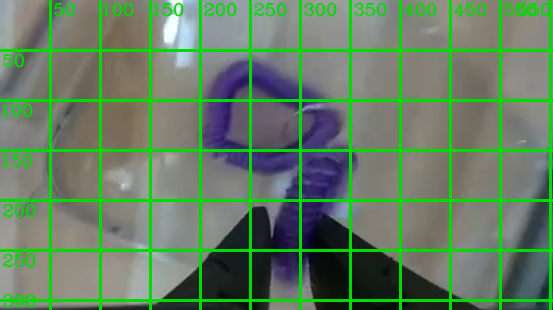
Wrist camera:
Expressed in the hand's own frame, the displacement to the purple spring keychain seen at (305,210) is 0.2 centimetres to the right, 1.0 centimetres up and 0.9 centimetres back.
